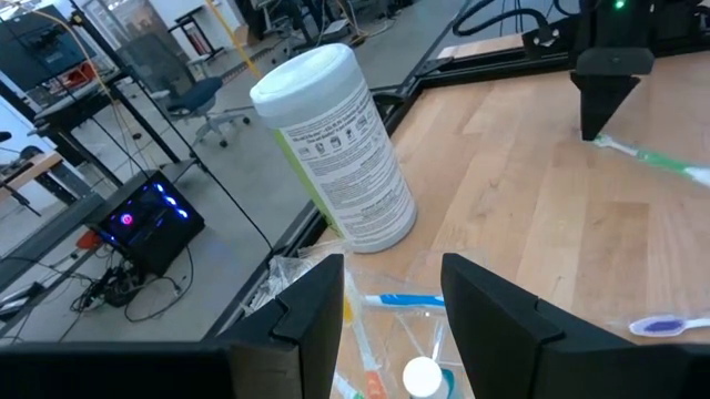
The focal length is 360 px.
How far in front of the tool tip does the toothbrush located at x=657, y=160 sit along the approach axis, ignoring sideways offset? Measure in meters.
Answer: 0.260 m.
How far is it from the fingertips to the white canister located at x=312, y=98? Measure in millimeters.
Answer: 228 mm.
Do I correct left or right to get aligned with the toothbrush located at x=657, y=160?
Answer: Right.
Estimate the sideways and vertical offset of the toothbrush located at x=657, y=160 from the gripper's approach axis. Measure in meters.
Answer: 0.294 m right; 0.027 m down.
